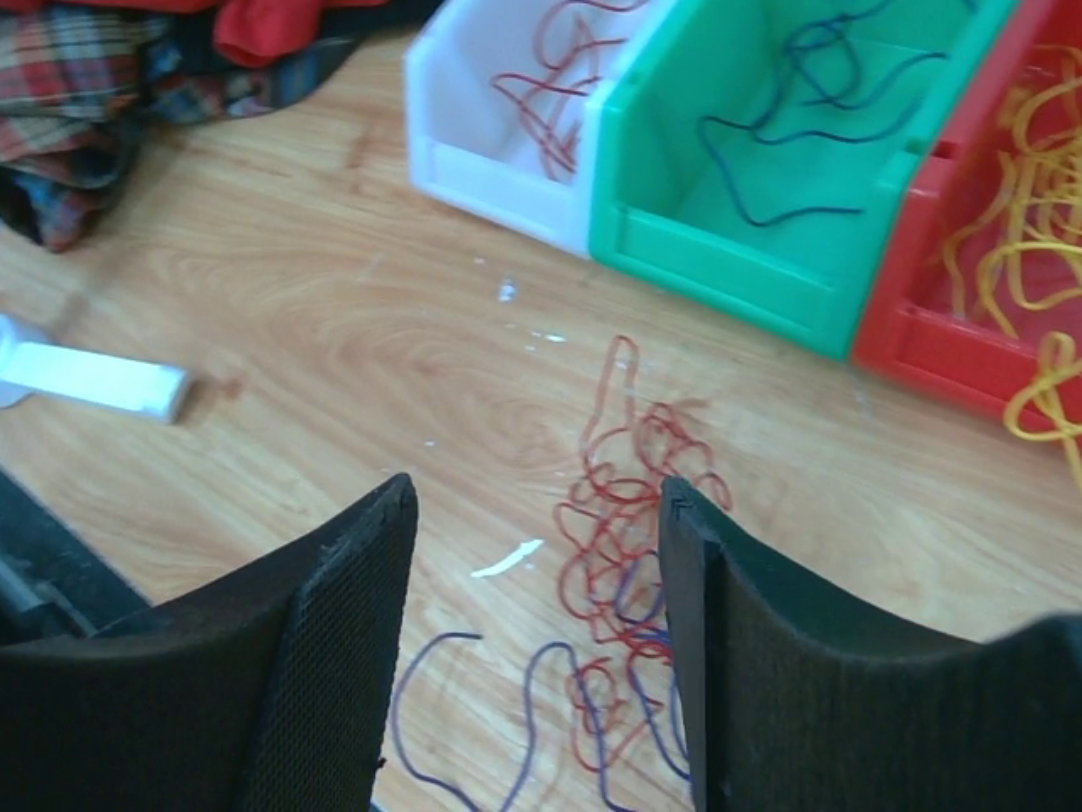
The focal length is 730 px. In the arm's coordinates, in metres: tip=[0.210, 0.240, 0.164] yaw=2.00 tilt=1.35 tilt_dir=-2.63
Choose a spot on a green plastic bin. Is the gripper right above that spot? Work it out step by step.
Green plastic bin: at (781, 274)
Going straight down, the gripper lands at: (691, 622)
Gap right in the picture: about 0.053 m
Gap up in the picture: about 0.115 m
Picture right, in the arm's axes = (cos(yaw), sin(yaw)) = (cos(2.00), sin(2.00)) = (-0.416, 0.909)
Picture up, in the arm's axes = (-sin(yaw), cos(yaw)) = (-0.909, -0.416)
Move = gap right * picture right + gap up * picture up = 0.053 * (-0.416, 0.909) + 0.115 * (-0.909, -0.416) = (-0.127, 0.000) m
Target = tip + move = (0.210, 0.240) + (-0.127, 0.000) = (0.083, 0.240) m
Length of the move = sqrt((-0.127)^2 + 0.000^2) = 0.127 m
Lined up (within 0.02 m)? 0.127 >= 0.02, so no
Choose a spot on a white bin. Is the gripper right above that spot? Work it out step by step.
White bin: at (482, 168)
Going straight down, the gripper lands at: (691, 622)
Gap right in the picture: about -0.075 m
Gap up in the picture: about 0.208 m
Picture right, in the arm's axes = (cos(yaw), sin(yaw)) = (cos(2.00), sin(2.00)) = (-0.416, 0.909)
Picture up, in the arm's axes = (-sin(yaw), cos(yaw)) = (-0.909, -0.416)
Move = gap right * picture right + gap up * picture up = -0.075 * (-0.416, 0.909) + 0.208 * (-0.909, -0.416) = (-0.158, -0.155) m
Target = tip + move = (0.210, 0.240) + (-0.158, -0.155) = (0.052, 0.085) m
Length of the move = sqrt((-0.158)^2 + (-0.155)^2) = 0.221 m
Lined up (within 0.02 m)? 0.221 >= 0.02, so no
